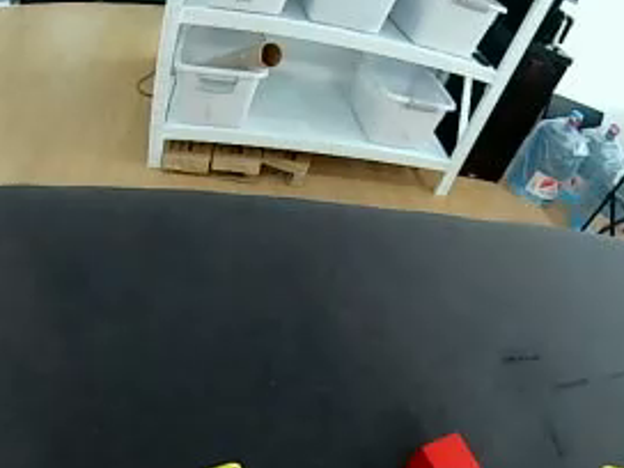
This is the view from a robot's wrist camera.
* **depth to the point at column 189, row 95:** 145 centimeters.
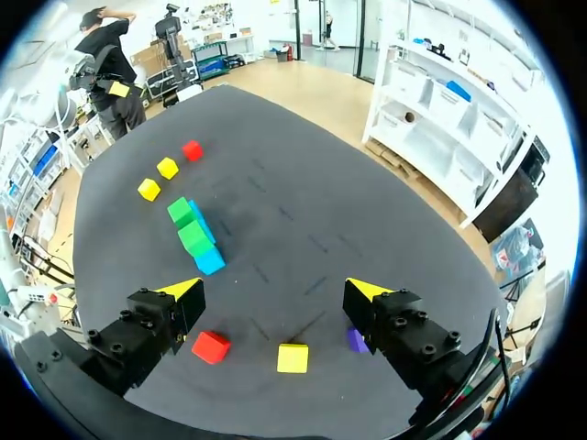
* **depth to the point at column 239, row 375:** 17 centimeters.
